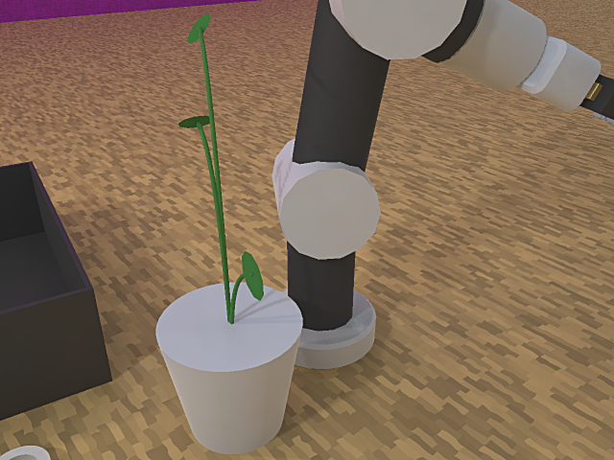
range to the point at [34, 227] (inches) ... 35.6
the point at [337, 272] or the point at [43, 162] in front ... point at [337, 272]
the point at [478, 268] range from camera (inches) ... 32.5
